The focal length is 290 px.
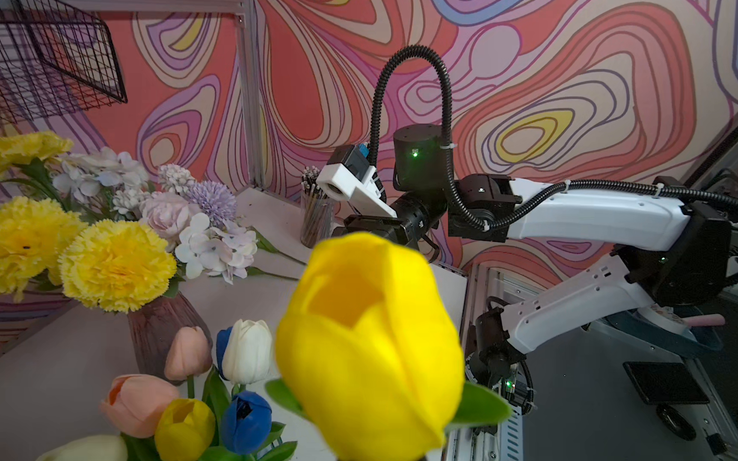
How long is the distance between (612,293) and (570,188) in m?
0.16

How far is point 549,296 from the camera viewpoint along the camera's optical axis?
0.45 metres

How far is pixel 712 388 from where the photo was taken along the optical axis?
0.64m

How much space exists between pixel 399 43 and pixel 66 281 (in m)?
0.63

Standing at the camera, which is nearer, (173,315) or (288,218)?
(173,315)

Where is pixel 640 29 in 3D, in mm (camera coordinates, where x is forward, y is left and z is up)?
(458, -449, 311)

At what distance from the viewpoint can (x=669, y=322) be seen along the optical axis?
67.6cm

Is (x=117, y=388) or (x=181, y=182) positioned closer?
(x=117, y=388)

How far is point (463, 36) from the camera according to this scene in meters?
0.55

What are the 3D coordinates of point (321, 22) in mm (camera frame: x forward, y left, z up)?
(643, 106, 437)

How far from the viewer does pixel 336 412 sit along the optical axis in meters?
0.07

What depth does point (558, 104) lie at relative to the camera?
1.806ft

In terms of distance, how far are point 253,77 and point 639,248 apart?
2.871 feet

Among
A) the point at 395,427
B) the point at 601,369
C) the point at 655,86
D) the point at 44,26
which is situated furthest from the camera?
the point at 601,369

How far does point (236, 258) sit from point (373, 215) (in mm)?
166

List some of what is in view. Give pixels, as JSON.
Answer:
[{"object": "yellow tulip", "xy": [371, 354]}]

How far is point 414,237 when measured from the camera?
32.4cm

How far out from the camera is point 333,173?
282 mm
